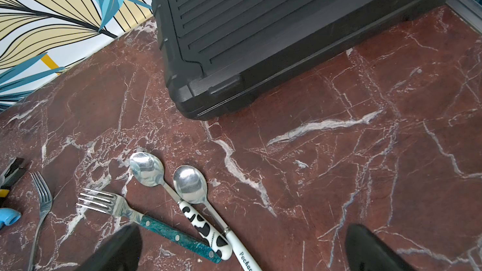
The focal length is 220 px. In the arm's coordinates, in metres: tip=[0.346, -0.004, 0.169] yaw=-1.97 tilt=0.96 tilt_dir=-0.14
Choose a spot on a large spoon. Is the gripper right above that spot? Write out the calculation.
Large spoon: pixel (146, 166)
Where the gripper would land: (292, 228)
Offset right in the image: about -0.181 m
Offset up in the image: about 0.066 m
Image right, in the arm's axes = (cos(yaw), sin(yaw)) = (cos(-1.97), sin(-1.97)) = (-0.389, -0.921)
Image up, in the arm's axes = (-sin(yaw), cos(yaw)) = (0.921, -0.389)
Move = offset right * image right + offset up * image up = -0.181 * (-0.389, -0.921) + 0.066 * (0.921, -0.389) = (0.131, 0.141) m
Target = tip + move = (0.346, -0.004) + (0.131, 0.141) = (0.477, 0.137) m
Distance to move = sqrt(0.131^2 + 0.141^2) = 0.192 m
Lined up (within 0.02 m)? 0.192 >= 0.02, so no
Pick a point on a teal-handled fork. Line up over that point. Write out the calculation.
Teal-handled fork: pixel (104, 202)
Where the gripper would land: (292, 228)
Offset right in the image: about -0.266 m
Offset up in the image: about 0.027 m
Image right, in the arm's axes = (cos(yaw), sin(yaw)) = (cos(-1.97), sin(-1.97)) = (-0.389, -0.921)
Image up, in the arm's axes = (-sin(yaw), cos(yaw)) = (0.921, -0.389)
Move = offset right * image right + offset up * image up = -0.266 * (-0.389, -0.921) + 0.027 * (0.921, -0.389) = (0.128, 0.234) m
Target = tip + move = (0.346, -0.004) + (0.128, 0.234) = (0.474, 0.230) m
Distance to move = sqrt(0.128^2 + 0.234^2) = 0.267 m
Lined up already (within 0.02 m)? 0.267 >= 0.02, so no
